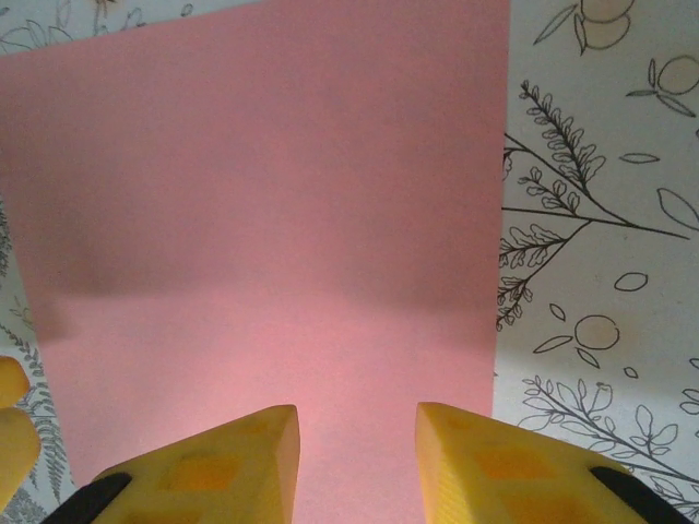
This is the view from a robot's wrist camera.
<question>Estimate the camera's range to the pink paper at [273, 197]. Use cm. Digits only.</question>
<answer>12.2</answer>
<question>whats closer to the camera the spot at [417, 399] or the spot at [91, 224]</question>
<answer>spot at [417, 399]</answer>
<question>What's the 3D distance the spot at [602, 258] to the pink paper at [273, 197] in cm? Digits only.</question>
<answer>8.5</answer>
